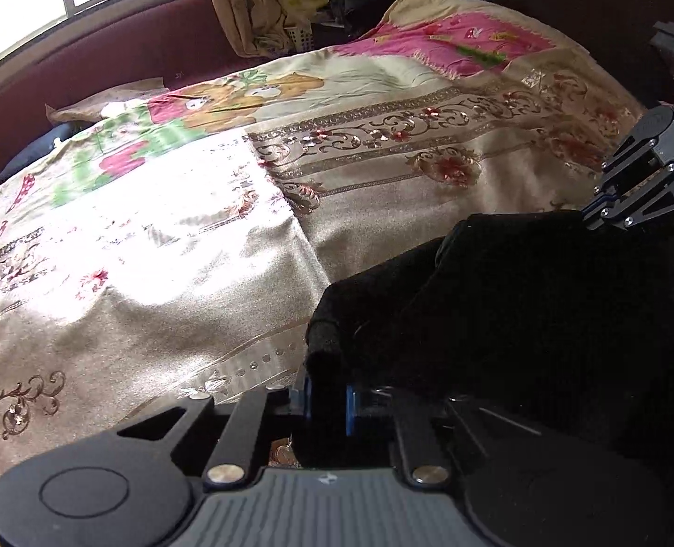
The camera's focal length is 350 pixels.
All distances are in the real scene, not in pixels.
point (224, 4) ↔ point (53, 319) distance = 1689 mm
far object point (243, 186) vs point (224, 4) = point (224, 4)
point (138, 198) distance from lens = 373 mm
point (98, 164) range from camera = 483 mm
further back: point (440, 84) or point (437, 209) = point (440, 84)
point (53, 319) camera distance = 247 mm
